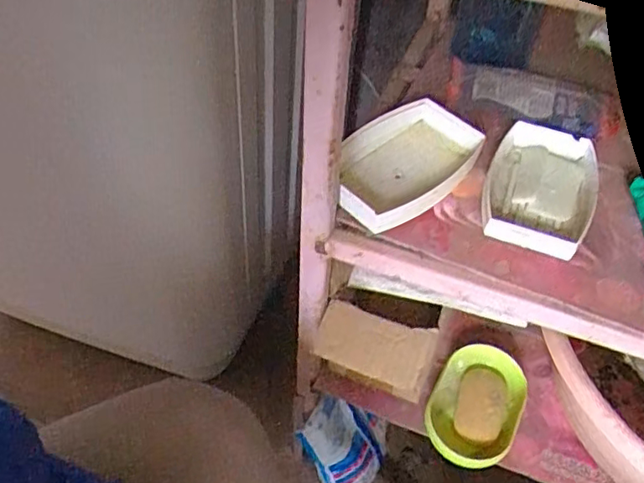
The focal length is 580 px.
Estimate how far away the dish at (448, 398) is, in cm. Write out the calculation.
Endpoints: (475, 343), (475, 469)
Actual size ≈ 11.0 cm
Size in the image = 469 - 343 = 126 px
Depth = focal length * actual size / size in the image = 580 * 11.0 / 126 = 50.6 cm
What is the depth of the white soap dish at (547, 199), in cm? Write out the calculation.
Endpoints: (559, 130), (523, 248)
Actual size ≈ 8.5 cm
Size in the image = sqrt((559 - 523)^2 + (248 - 130)^2) = 123 px
Depth = focal length * actual size / size in the image = 580 * 8.5 / 123 = 40.1 cm
